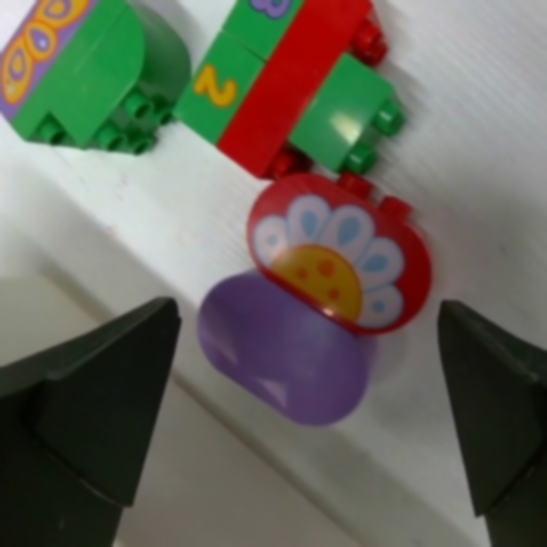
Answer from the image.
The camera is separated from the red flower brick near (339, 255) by 0.15 m.
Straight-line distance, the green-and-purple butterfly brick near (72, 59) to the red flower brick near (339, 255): 0.12 m.
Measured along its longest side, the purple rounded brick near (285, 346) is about 0.06 m.
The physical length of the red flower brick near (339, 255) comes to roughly 0.06 m.
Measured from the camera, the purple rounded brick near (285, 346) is 0.16 m away.
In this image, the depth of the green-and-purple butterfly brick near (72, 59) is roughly 0.17 m.
